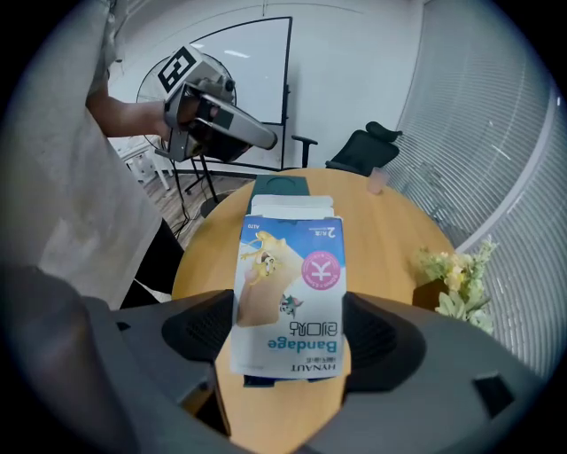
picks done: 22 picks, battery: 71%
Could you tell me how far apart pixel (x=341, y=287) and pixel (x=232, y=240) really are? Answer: about 28.1 cm
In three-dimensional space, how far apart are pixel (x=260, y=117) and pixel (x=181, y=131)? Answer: about 111.9 cm
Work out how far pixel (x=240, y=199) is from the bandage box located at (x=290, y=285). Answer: about 37.6 cm
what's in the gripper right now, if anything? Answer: It's holding a Hynaut bandage box between its black fingers.
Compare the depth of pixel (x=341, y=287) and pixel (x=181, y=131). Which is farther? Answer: pixel (x=181, y=131)
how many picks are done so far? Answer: 22 picks are done.
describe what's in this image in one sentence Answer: A gripper holds an upside-down bandage box over a round wooden table, with a person holding another handheld device on the left and a whiteboard, office chair and window blinds in the background.
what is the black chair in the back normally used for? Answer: It's for sitting on, typically at a desk or table.
